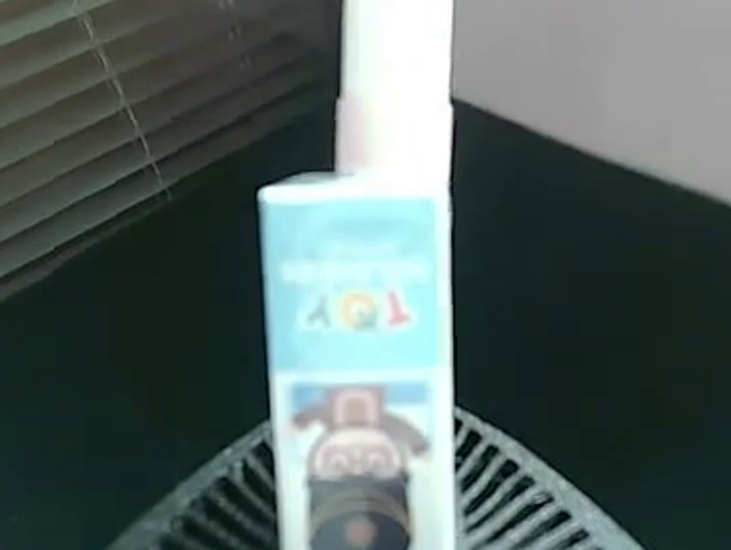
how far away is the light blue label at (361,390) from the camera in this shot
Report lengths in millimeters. Approx. 95 millimeters
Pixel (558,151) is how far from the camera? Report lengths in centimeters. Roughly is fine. Approx. 56 centimeters
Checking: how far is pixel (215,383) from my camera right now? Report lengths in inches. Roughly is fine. Approx. 19 inches
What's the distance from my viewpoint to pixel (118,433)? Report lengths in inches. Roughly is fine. Approx. 18 inches
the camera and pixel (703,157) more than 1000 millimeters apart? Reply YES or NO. NO
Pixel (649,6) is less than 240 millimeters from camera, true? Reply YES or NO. NO
